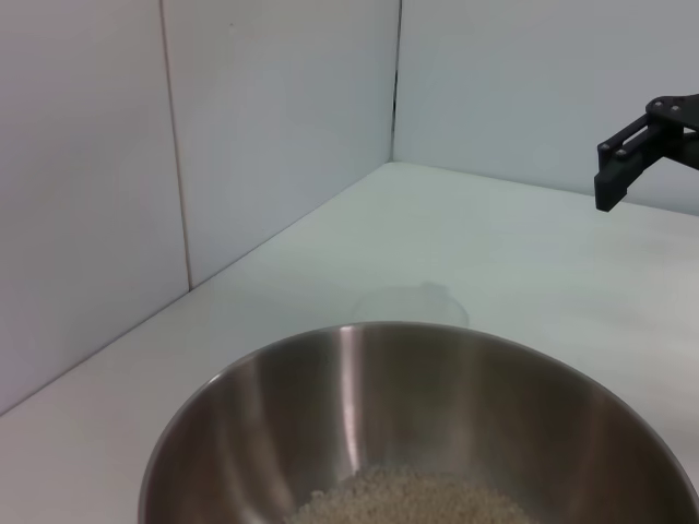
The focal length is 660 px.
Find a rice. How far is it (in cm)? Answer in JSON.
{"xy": [377, 496], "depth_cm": 36.7}
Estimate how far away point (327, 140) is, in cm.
71.3
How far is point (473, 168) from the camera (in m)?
0.829
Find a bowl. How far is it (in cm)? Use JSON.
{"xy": [326, 404], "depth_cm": 37.1}
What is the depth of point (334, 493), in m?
0.367
